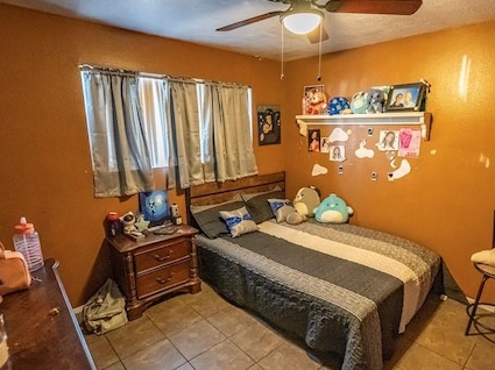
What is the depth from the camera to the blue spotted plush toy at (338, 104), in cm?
324.2
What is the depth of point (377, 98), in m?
2.90
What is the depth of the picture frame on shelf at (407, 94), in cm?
273.0
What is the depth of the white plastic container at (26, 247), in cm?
176.8
